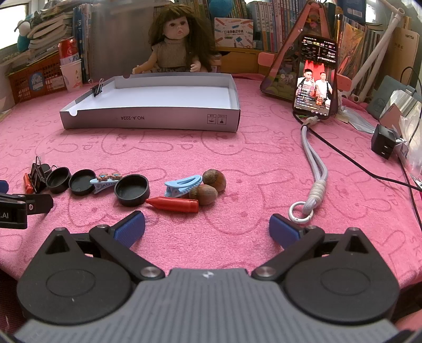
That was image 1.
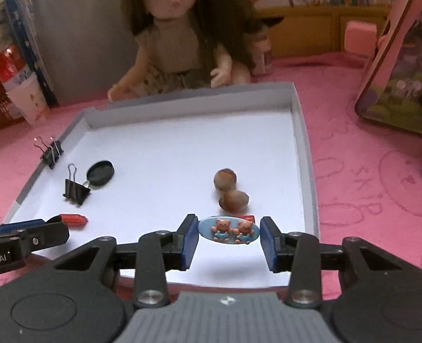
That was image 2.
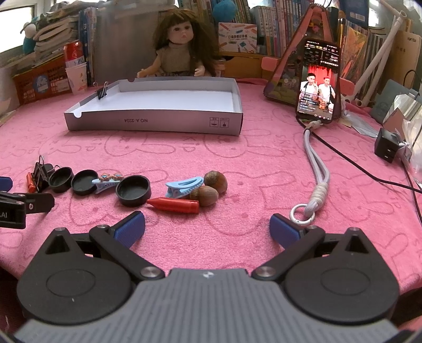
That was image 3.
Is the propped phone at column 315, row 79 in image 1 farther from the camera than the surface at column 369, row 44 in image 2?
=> yes
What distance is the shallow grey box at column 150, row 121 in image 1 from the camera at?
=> 264 mm
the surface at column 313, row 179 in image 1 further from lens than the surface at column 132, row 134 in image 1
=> no
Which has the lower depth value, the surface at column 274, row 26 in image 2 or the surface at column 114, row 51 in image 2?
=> the surface at column 274, row 26 in image 2
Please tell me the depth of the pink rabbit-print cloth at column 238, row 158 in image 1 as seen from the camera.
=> 227 mm
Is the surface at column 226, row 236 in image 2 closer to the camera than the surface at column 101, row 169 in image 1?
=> yes
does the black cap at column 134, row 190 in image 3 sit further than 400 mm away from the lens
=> no
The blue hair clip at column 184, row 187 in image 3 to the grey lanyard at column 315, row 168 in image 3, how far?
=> 154 mm
